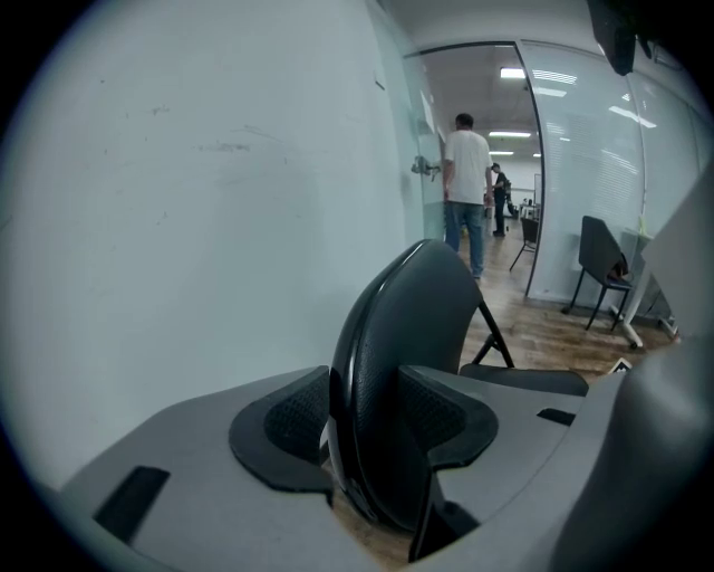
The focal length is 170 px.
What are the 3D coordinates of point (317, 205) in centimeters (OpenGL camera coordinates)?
(-10.4, 19.4, -37.6)

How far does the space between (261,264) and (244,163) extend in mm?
186

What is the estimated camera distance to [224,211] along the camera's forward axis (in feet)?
0.711

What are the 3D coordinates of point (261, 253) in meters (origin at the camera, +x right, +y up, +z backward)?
(-0.184, 0.060, -0.285)

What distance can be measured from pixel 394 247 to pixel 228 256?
673mm

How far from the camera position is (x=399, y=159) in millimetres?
720

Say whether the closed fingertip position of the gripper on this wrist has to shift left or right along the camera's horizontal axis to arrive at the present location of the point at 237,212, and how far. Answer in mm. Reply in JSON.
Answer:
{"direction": "left", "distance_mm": 216}

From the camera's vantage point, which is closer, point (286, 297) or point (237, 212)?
point (237, 212)

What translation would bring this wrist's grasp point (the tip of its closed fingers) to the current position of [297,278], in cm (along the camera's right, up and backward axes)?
(-14.8, 6.8, -24.9)

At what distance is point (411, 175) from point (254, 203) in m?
0.922

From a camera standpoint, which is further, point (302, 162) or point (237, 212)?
point (302, 162)

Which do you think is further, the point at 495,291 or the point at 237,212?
the point at 495,291

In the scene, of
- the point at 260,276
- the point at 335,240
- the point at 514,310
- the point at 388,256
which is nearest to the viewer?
the point at 260,276

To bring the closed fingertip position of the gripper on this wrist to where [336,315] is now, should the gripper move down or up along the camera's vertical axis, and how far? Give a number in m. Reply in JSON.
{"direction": "down", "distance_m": 0.034}

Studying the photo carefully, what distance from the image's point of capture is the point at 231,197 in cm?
22.0

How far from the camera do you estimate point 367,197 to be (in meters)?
0.543

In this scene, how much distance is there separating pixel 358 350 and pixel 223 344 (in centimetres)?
28.7

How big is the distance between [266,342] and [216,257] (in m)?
0.187

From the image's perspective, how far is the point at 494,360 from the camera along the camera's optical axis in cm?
79.9

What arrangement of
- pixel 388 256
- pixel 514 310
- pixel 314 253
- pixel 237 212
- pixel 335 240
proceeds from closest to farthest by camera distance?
pixel 237 212, pixel 314 253, pixel 335 240, pixel 388 256, pixel 514 310

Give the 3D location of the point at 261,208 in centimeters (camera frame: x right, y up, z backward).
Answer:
(-18.2, 14.2, -26.9)

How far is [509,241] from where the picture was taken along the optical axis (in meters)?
2.811

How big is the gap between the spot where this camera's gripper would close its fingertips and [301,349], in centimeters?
33.2

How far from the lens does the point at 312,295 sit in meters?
0.403

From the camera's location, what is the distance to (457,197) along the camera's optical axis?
1.537 m

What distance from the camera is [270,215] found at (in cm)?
28.6

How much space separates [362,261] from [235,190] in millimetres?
411
